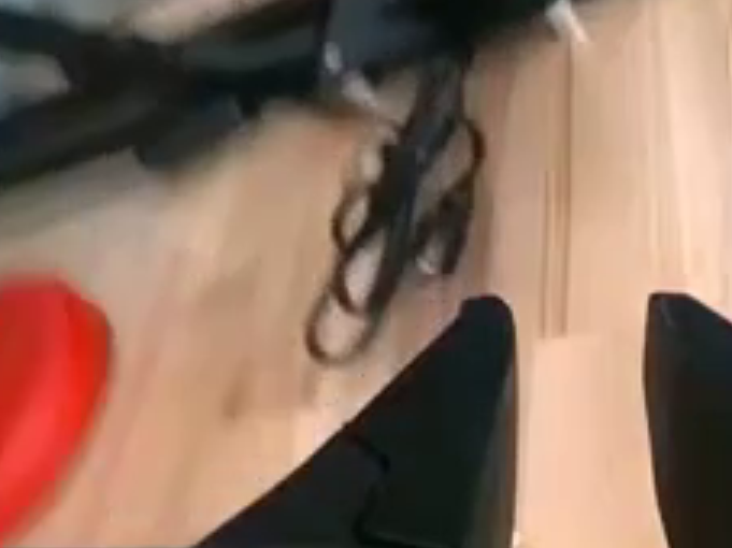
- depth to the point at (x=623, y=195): 36.0 centimetres.
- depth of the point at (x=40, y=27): 52.3 centimetres.
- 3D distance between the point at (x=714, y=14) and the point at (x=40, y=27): 32.4 centimetres.
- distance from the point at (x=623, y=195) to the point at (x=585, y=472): 10.3 centimetres.
